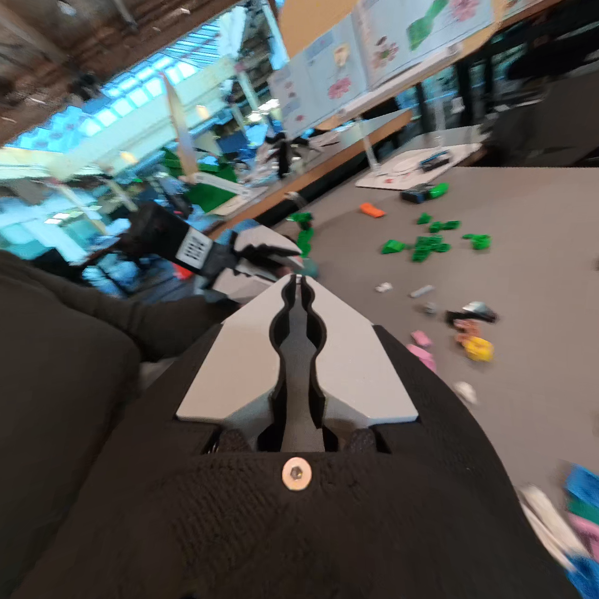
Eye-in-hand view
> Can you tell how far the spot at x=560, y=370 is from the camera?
17.0 cm
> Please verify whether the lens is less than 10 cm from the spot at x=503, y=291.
no
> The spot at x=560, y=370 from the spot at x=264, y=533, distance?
22.2 cm
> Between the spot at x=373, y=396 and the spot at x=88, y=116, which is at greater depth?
the spot at x=88, y=116
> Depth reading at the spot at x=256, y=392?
7.1 cm
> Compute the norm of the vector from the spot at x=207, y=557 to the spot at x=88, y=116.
737.9 cm
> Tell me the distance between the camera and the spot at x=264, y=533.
4.3 cm
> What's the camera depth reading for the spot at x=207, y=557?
4.0 cm
